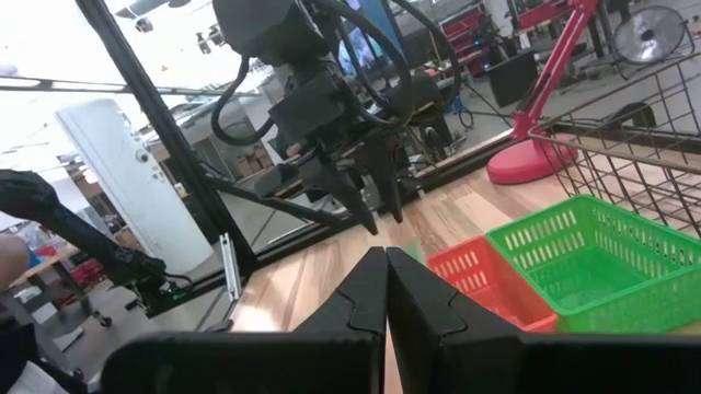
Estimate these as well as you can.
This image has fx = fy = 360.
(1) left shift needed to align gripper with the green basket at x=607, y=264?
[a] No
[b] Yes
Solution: [a]
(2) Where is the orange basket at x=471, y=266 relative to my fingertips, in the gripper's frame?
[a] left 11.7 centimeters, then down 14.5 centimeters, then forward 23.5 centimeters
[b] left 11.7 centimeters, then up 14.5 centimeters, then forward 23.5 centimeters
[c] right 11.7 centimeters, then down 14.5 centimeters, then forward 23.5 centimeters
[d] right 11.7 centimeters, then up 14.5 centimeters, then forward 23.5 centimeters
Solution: [c]
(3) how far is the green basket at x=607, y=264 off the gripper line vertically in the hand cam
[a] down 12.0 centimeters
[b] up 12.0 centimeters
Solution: [a]
